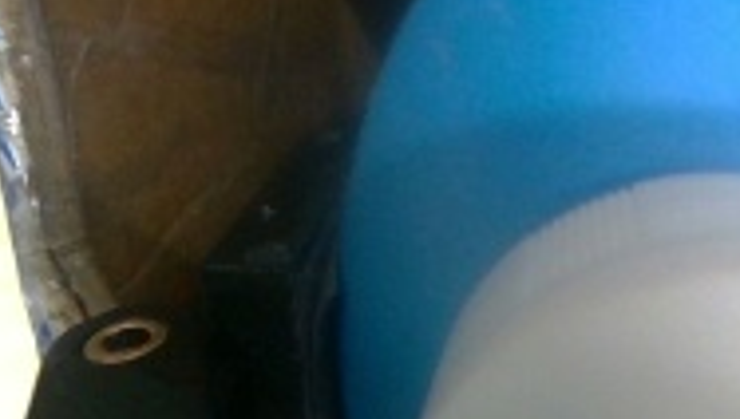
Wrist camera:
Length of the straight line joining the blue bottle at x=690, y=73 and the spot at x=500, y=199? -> About 2.1 cm.
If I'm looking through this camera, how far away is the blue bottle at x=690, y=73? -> About 7.1 cm.
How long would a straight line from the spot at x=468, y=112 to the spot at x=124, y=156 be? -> About 3.0 cm.
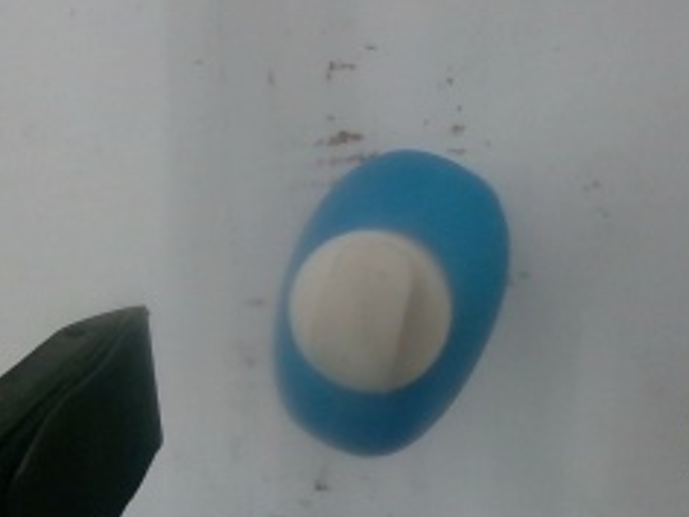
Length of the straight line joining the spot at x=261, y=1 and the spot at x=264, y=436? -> About 22.3 cm.
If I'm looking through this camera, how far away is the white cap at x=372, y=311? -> About 11.7 cm.
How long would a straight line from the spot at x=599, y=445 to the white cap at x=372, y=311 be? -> About 23.4 cm.
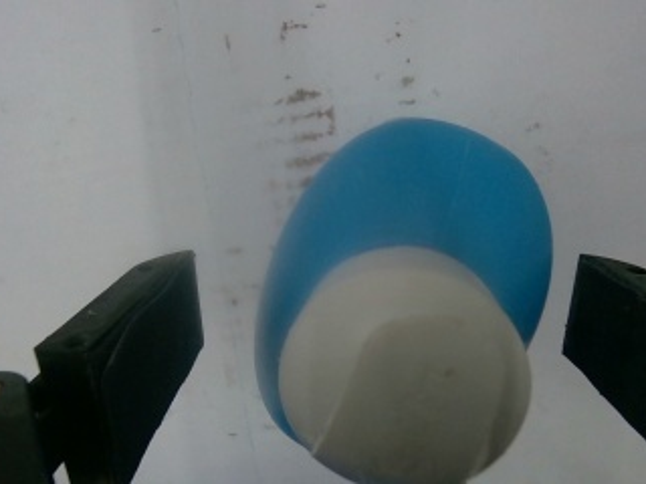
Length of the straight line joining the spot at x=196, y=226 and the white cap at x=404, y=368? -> About 23.0 cm.
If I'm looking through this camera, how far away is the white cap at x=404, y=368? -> About 4.5 cm.
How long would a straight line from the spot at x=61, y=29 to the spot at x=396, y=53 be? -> About 18.4 cm.
